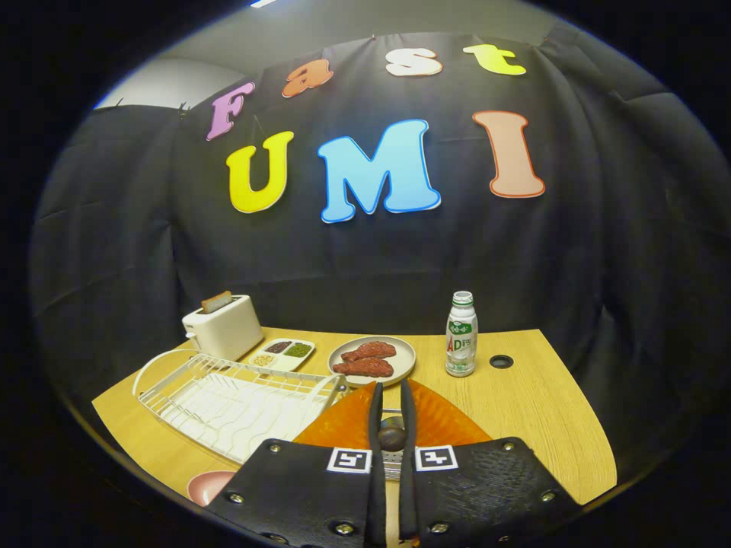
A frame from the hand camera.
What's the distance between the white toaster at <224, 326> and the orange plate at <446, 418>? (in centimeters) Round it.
About 66 centimeters, straight-line.

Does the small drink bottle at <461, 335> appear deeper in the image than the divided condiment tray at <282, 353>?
Nope.

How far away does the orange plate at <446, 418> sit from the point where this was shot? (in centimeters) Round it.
Its depth is about 9 centimeters.

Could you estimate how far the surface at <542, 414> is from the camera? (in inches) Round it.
Its depth is about 11 inches.

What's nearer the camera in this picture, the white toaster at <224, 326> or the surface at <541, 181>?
The surface at <541, 181> sits closer.

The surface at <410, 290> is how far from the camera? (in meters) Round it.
I'd say 0.67 meters.

